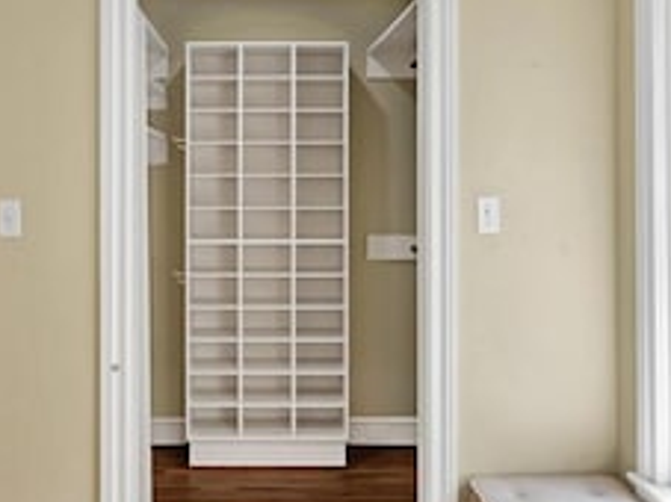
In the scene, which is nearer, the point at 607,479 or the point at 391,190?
the point at 607,479

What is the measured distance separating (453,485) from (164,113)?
319 cm

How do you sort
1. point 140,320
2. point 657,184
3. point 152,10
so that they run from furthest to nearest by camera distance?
point 152,10, point 140,320, point 657,184

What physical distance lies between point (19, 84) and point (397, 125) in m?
3.00

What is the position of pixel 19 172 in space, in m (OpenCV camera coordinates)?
(-0.97, -0.24, 2.89)

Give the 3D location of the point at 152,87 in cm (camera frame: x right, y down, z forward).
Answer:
(-103, -92, 534)

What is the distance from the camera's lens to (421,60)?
10.0 feet

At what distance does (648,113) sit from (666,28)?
0.79 feet

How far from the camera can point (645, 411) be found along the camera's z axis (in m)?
2.86

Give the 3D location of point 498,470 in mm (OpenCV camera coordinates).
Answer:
(497, 681, 3025)

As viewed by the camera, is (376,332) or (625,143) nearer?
(625,143)

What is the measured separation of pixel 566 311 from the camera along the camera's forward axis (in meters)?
3.03

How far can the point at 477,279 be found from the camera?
300cm

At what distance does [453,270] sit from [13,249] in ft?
4.43

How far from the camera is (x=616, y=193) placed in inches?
119

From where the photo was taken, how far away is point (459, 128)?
2965mm

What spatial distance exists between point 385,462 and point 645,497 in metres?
2.62

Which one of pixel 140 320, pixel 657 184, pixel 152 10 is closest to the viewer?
pixel 657 184

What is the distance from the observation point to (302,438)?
5238 millimetres

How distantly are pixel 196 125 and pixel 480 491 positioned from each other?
9.97 ft

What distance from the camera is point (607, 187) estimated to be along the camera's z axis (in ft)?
9.93

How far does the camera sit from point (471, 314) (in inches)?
118
